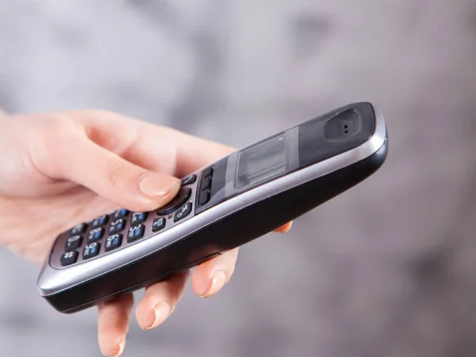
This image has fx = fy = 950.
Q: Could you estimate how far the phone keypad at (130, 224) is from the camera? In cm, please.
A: About 38.9 cm.
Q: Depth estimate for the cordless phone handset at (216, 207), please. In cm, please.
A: 35.6 cm from the camera.
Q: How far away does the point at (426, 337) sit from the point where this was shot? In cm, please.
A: The camera is 54.2 cm from the point at (426, 337).
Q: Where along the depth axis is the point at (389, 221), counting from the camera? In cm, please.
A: I'd say 51.9 cm.
